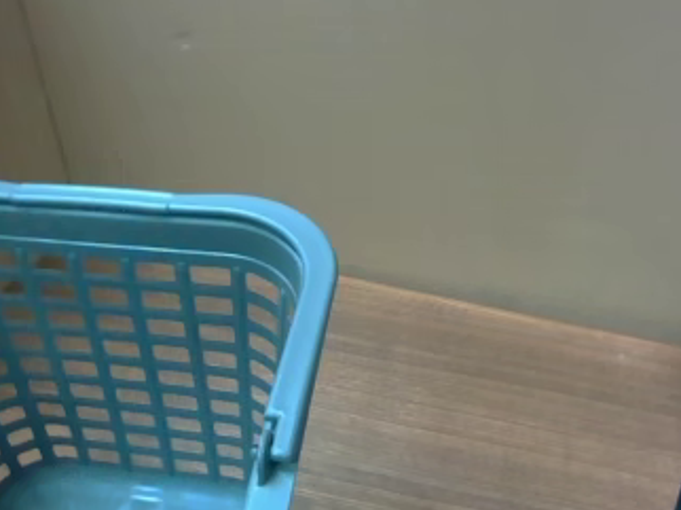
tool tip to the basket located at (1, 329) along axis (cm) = 32
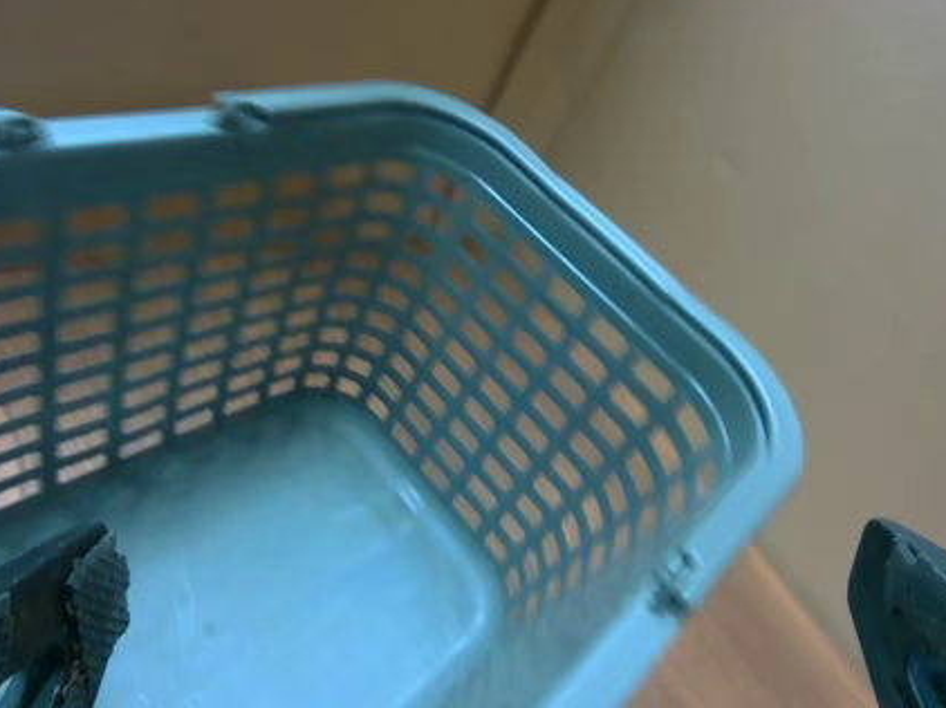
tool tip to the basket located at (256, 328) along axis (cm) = 34
